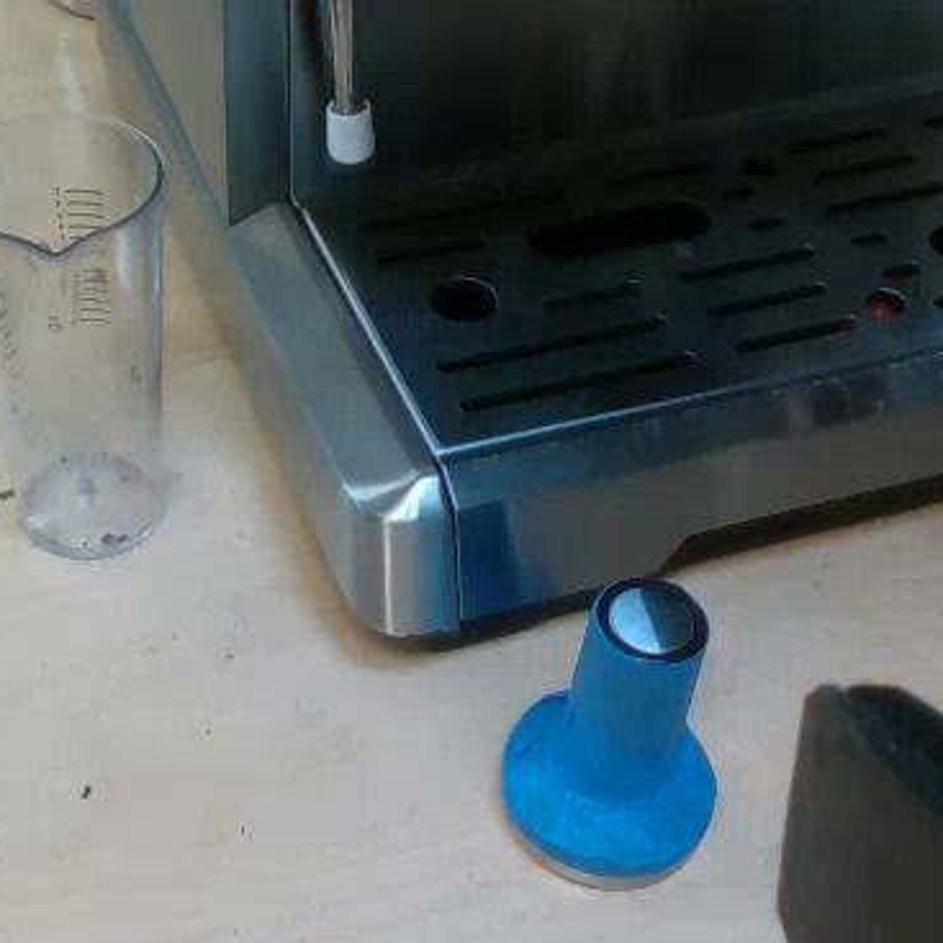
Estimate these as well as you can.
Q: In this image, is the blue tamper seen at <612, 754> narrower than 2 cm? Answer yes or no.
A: no
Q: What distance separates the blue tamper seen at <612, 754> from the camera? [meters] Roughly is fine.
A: Maybe 0.35 m.
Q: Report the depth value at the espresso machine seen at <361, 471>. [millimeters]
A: I'd estimate 384 mm.
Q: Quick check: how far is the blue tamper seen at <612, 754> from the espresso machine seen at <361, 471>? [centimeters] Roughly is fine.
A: That's roughly 9 cm.
